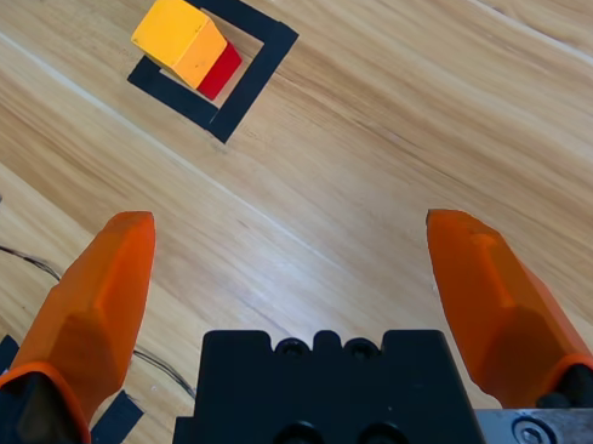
<question>What's the z-distance of the yellow cube from the camera? [inches]</question>
<answer>About 11.8 inches.</answer>
<question>Can the hand, opened 5 inches, get around the yellow cube? True or false?</question>
<answer>True</answer>
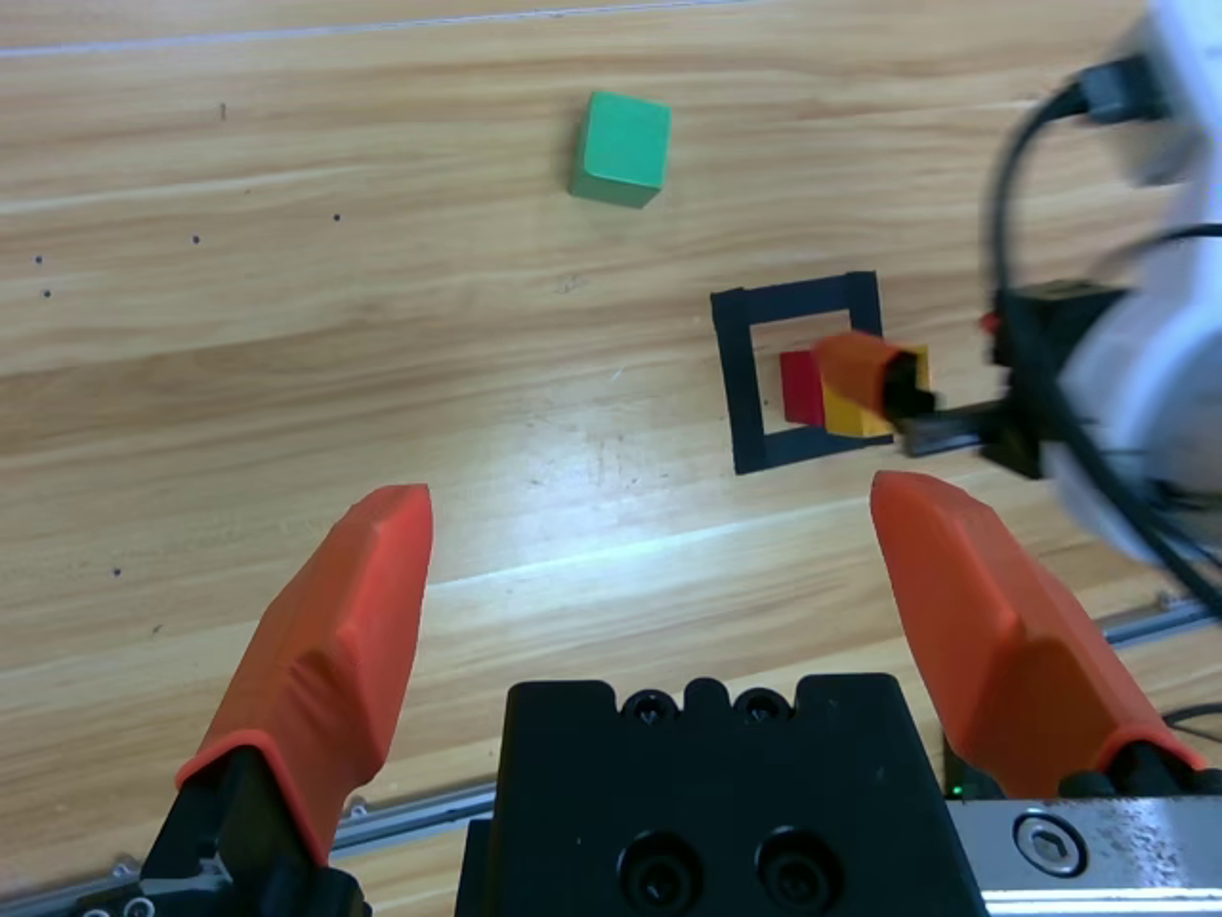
<question>What's the z-distance of the green cube from the camera? [inches]</question>
<answer>About 14.2 inches.</answer>
<question>Can the hand, opened 4 inches, get around the green cube? True or false?</question>
<answer>True</answer>
